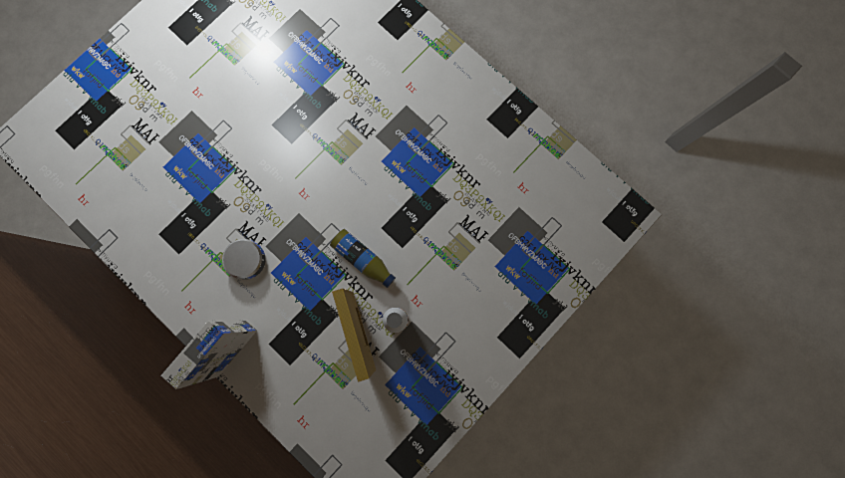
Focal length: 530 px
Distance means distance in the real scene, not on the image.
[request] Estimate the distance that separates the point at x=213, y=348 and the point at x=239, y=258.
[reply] roughly 23 centimetres
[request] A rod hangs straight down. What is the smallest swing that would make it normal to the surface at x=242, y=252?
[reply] roughly 0 degrees
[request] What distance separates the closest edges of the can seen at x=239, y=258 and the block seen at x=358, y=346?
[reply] roughly 18 centimetres
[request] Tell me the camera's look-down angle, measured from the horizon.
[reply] roughly 82 degrees
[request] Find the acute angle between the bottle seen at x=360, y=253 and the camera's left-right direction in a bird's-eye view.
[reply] roughly 40 degrees
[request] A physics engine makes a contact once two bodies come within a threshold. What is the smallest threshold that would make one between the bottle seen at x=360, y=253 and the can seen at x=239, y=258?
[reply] roughly 15 centimetres
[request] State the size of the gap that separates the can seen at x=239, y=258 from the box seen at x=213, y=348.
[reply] roughly 9 centimetres
